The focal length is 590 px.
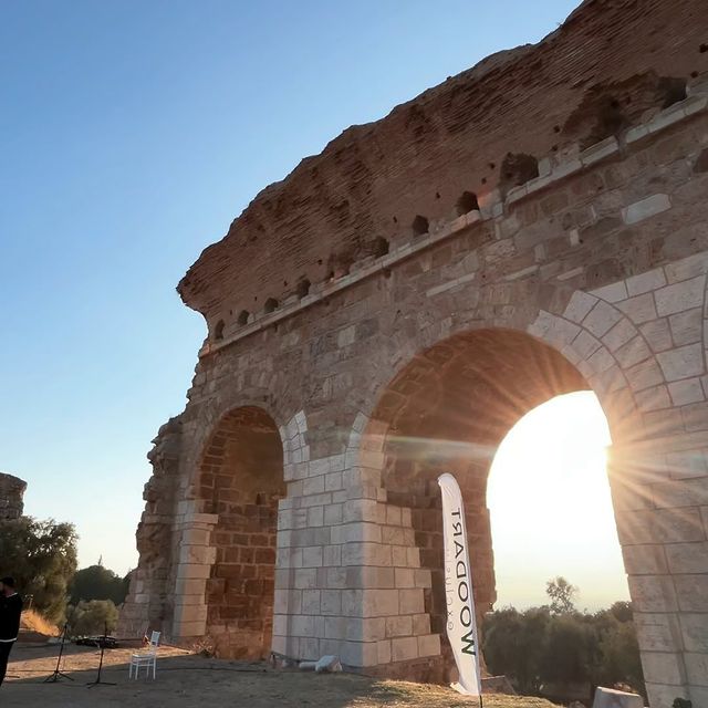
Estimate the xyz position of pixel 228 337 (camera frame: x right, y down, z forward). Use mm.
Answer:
(-2030, -259, 9469)

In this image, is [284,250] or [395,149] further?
[284,250]

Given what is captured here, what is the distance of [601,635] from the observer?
22609 millimetres

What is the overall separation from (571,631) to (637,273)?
880 inches

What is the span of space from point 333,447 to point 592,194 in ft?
12.7

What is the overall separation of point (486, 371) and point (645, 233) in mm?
2546

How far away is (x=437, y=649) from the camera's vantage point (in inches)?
258

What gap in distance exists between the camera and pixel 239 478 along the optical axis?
389 inches

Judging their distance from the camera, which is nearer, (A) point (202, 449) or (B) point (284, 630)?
(B) point (284, 630)

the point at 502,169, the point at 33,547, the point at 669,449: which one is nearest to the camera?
the point at 669,449

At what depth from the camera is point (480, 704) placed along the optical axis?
13.4ft

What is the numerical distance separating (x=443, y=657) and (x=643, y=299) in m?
4.50

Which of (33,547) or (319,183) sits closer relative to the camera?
(319,183)

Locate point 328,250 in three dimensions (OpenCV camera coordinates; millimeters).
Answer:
(-362, -1439, 8148)

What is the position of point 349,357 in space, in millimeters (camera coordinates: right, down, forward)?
(-61, 48, 7230)

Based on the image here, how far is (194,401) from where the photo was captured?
1005cm

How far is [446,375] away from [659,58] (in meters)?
3.72

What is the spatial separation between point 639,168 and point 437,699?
482 cm

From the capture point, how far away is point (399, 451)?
7.00m

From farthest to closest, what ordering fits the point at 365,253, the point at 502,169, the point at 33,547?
the point at 33,547 > the point at 365,253 > the point at 502,169

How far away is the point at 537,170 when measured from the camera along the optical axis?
20.2ft

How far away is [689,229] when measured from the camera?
4.69 metres

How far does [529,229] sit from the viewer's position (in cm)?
585
